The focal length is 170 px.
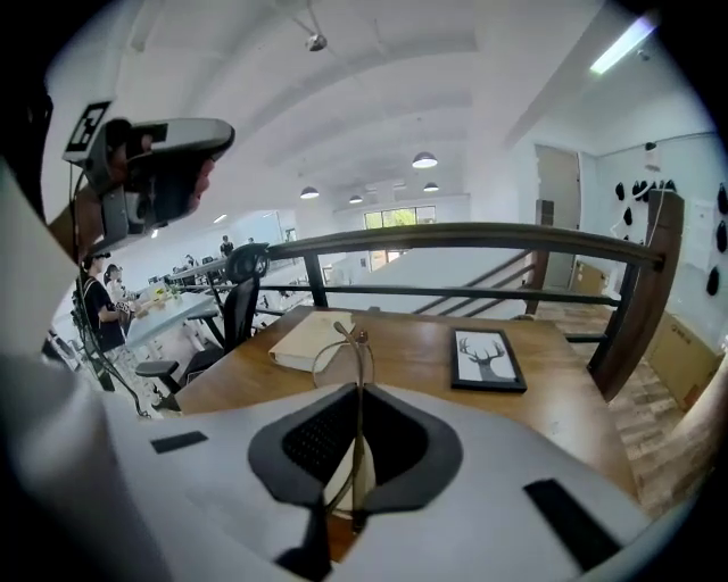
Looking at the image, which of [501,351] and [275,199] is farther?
[275,199]

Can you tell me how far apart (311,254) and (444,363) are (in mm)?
639

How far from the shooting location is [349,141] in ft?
10.911

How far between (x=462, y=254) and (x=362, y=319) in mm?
1690

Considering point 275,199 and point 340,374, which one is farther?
point 275,199

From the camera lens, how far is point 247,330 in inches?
33.75

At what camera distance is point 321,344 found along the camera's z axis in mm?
399

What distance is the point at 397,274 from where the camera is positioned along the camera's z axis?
2.131m

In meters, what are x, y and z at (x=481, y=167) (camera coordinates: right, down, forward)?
(2.668, -2.980, 2.948)

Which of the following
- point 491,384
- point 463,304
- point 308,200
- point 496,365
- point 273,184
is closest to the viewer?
point 491,384

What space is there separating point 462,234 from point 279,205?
236.29 inches

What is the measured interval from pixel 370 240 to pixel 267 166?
18.003ft

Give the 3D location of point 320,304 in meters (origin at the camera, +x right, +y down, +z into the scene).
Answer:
(-0.231, 0.036, 0.858)

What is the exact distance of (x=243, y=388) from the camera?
33.7cm

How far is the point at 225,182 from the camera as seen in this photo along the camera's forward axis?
3.360 meters

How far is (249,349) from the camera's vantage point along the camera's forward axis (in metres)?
0.482

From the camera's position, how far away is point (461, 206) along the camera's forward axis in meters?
5.407
